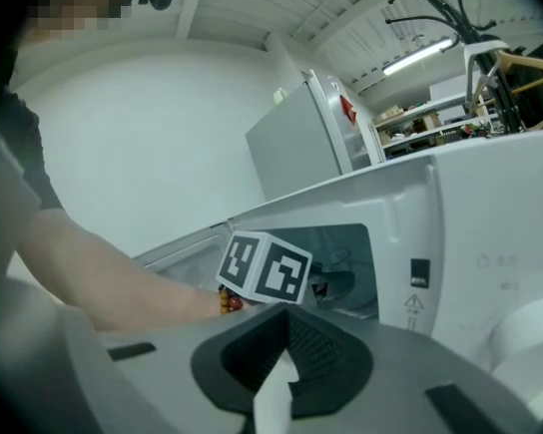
Camera-to-grey fridge at pixel (309,136) range? Reply in plain English. Answer: Approximately 59.0 centimeters.
Camera-to-spot at pixel (271,129) range? Reply in plain English. Answer: Approximately 72.7 centimeters.
Camera-to-spot at pixel (304,207) range? Reply in plain English. Answer: Approximately 12.8 centimeters.
Camera-to-spot at pixel (291,328) range? Reply in plain English. Answer: Approximately 8.8 centimeters.
Camera-to-spot at pixel (286,184) range? Reply in plain English. Answer: Approximately 77.3 centimeters.
Camera-to-spot at pixel (360,194) range? Reply in plain English. Answer: Approximately 8.2 centimeters.
